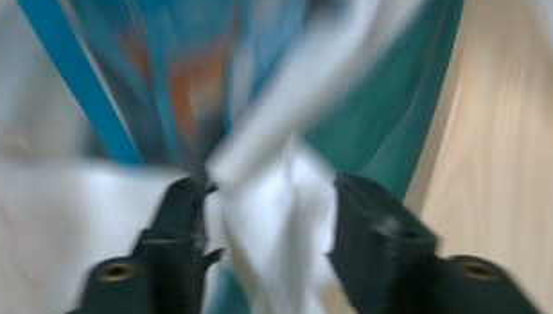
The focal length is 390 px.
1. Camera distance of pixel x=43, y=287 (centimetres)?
16.9 centimetres
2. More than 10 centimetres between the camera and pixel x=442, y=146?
yes
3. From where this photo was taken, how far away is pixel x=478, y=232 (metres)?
0.208 metres
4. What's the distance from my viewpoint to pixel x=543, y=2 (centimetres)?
31.6 centimetres
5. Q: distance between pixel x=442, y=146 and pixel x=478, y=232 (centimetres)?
5.4 centimetres
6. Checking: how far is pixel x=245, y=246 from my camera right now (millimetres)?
177 millimetres
